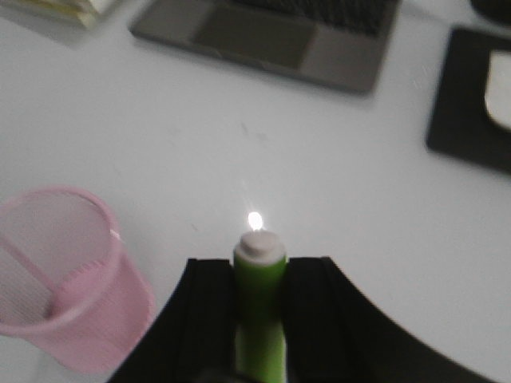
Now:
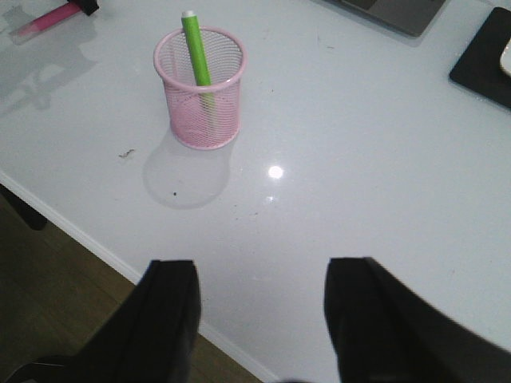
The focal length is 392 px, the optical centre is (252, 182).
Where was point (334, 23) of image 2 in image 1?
[259, 98]
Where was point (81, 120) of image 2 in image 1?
out of view
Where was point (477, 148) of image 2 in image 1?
[492, 247]
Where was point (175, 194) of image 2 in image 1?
out of view
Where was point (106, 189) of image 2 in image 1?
out of view
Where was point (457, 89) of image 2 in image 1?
[437, 159]
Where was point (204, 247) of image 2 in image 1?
out of view
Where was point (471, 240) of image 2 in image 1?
out of view
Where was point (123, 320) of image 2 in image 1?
on the gripper
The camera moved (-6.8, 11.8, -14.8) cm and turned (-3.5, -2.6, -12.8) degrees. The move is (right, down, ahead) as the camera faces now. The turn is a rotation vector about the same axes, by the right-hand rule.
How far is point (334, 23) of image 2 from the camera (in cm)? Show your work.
Same point in image 1: (259, 98)
Lens distortion: small
Corrected for the turn = (259, 98) rotated by (3.5, 2.6, 12.8) degrees = (298, 78)
Shift in y = 78 - 23 = 55 px
Pixels from centre = 78 - 182 = -104 px
Depth = (focal length * move down - pixels from centre * move ahead) / shift = (392 * 11.8 - (-104) * (-14.8)) / 55 = (4625.6 - 1539.2) / 55 = 3086.4 / 55 = 56.1 cm
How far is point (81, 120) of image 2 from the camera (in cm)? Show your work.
Same point in image 1: out of view, so can't triangulate
Estimated depth ≈ 45.7 cm
